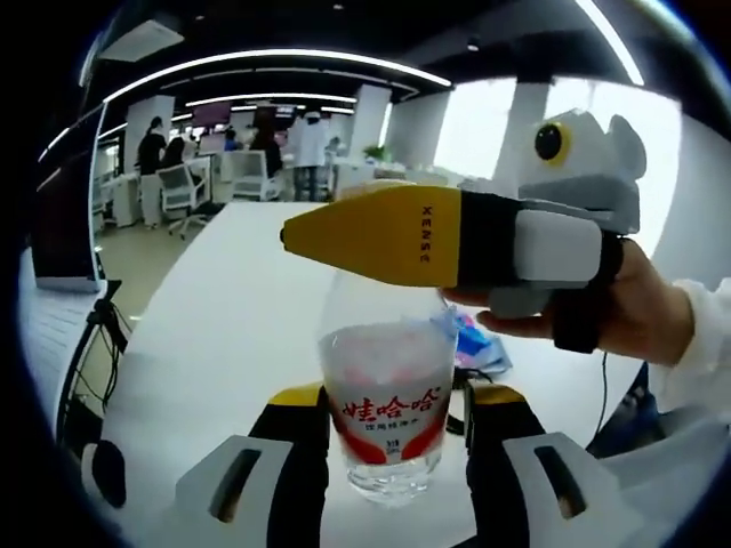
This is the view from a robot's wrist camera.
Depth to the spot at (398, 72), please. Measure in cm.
341.4 cm.
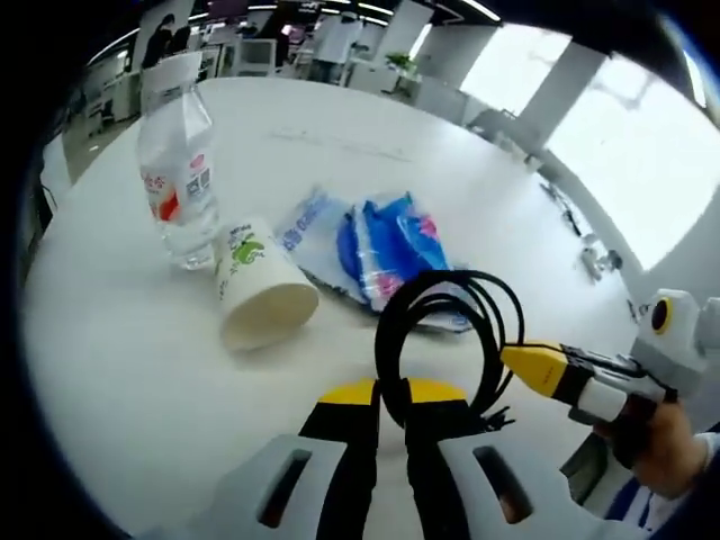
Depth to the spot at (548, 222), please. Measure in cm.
62.2 cm.
